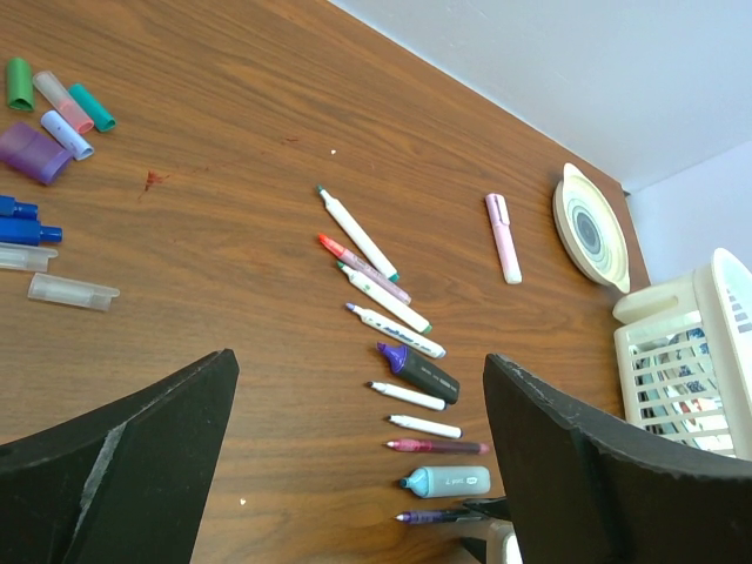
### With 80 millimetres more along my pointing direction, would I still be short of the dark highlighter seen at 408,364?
Yes.

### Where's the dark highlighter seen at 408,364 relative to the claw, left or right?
right

